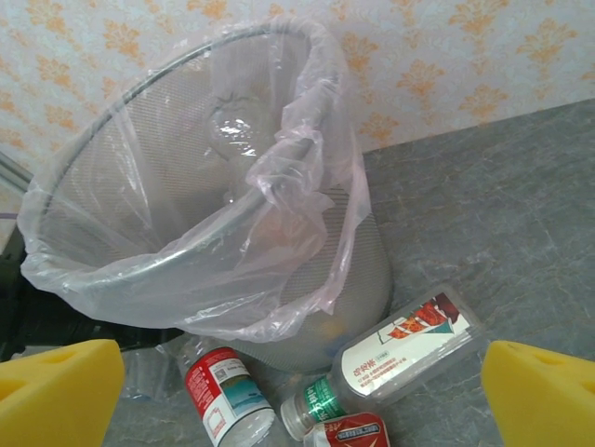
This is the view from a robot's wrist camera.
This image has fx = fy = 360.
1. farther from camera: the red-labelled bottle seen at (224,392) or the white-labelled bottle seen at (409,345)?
The red-labelled bottle is further.
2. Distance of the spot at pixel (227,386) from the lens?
The camera is 14.9 in from the spot at pixel (227,386).
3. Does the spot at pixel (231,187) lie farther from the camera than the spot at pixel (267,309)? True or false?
True
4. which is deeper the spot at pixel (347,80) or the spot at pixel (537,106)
I think the spot at pixel (537,106).
